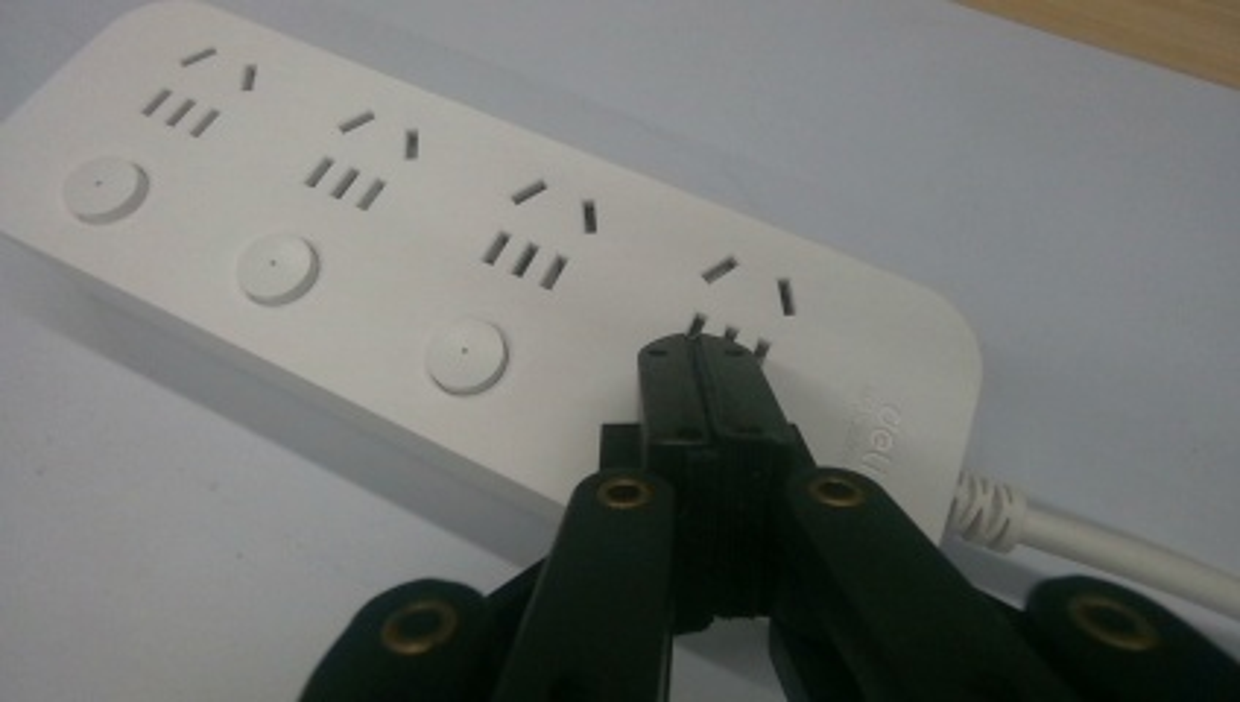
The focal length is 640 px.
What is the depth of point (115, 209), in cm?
12.2
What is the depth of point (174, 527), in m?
0.133
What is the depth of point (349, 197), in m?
0.126
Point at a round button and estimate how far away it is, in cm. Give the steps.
Pixel: (466, 358)
Edges: (428, 356), (507, 356)
Apparent size = 507 - 428 = 79 px
Real size ~ 1.4 cm
Depth = focal length * real size / apparent size = 640 * 1.4 / 79 = 11.3 cm
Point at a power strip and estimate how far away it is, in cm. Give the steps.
Pixel: (416, 258)
Edges: (422, 455), (546, 139)
Apparent size = sqrt((546 - 422)**2 + (455 - 139)**2) = 339 px
Real size ~ 6.8 cm
Depth = focal length * real size / apparent size = 640 * 6.8 / 339 = 12.8 cm
